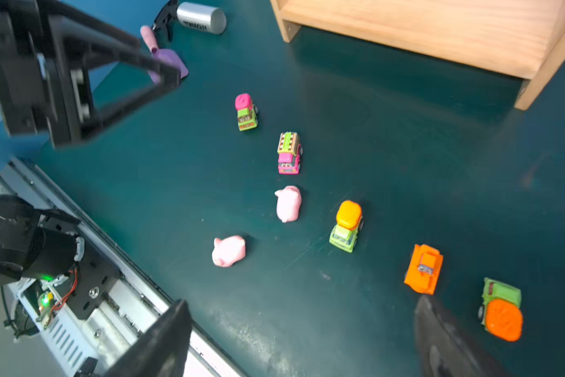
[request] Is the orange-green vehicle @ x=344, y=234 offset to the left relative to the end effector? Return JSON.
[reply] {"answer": false}
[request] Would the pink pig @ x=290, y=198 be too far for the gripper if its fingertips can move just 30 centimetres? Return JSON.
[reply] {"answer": false}
